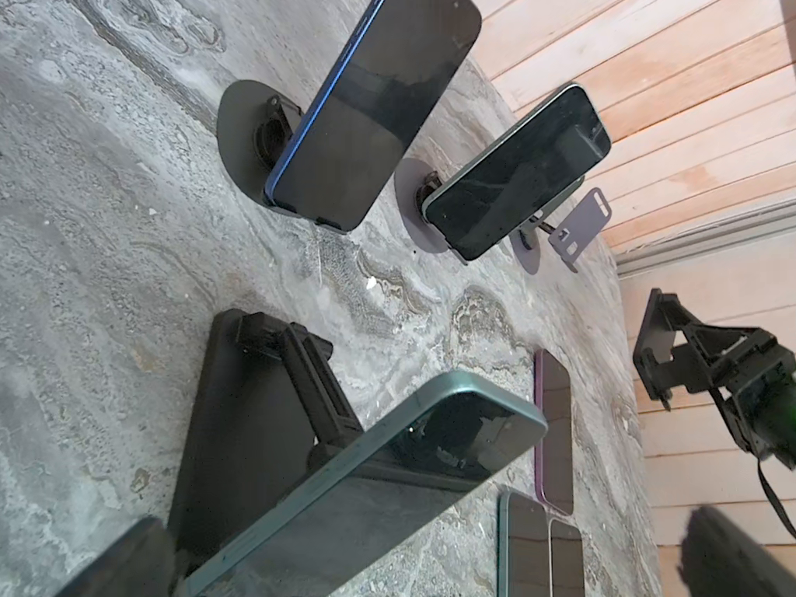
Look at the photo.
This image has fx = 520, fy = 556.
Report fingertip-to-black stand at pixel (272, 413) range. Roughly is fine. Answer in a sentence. The fingertips are 8 inches from the black stand at pixel (272, 413).
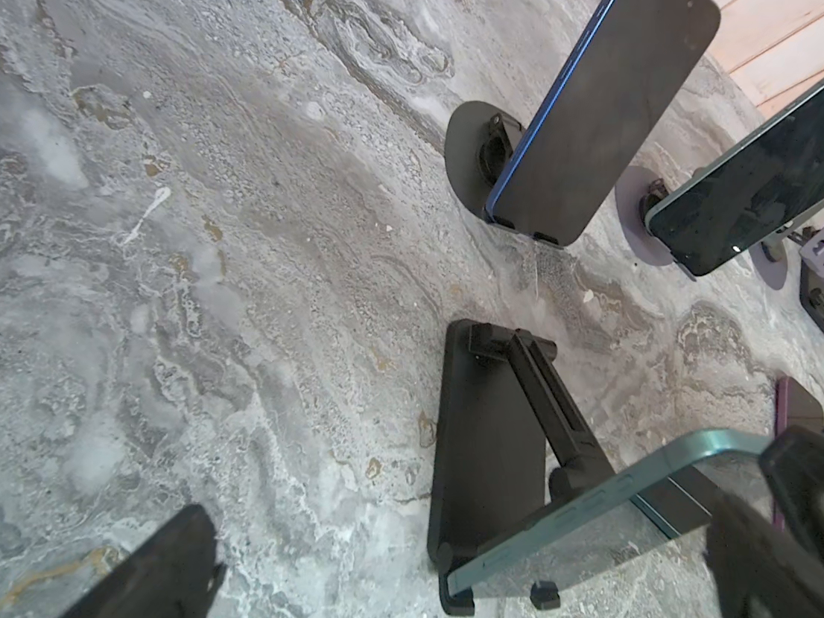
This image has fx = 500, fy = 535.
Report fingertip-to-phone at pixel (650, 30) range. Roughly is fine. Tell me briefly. The fingertips are 9 inches from the phone at pixel (650, 30).
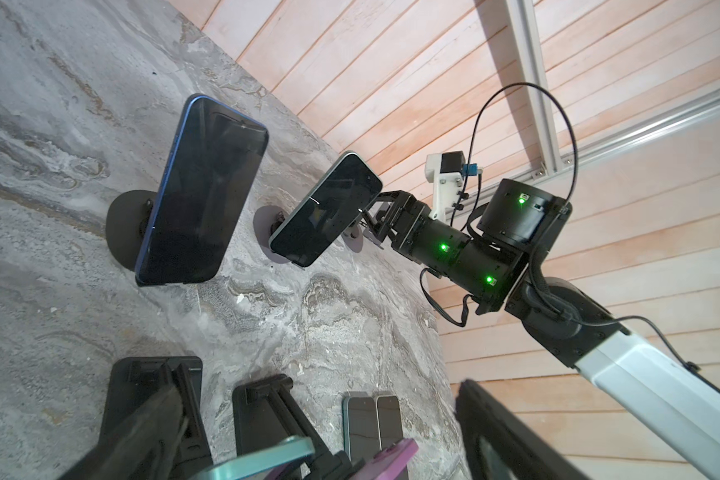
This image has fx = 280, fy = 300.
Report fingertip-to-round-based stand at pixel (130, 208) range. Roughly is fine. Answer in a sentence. The fingertips are 10 inches from the round-based stand at pixel (130, 208).
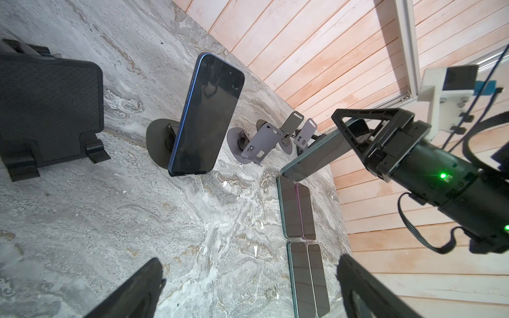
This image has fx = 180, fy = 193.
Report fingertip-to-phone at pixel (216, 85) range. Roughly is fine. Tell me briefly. The fingertips are 7 inches from the phone at pixel (216, 85).
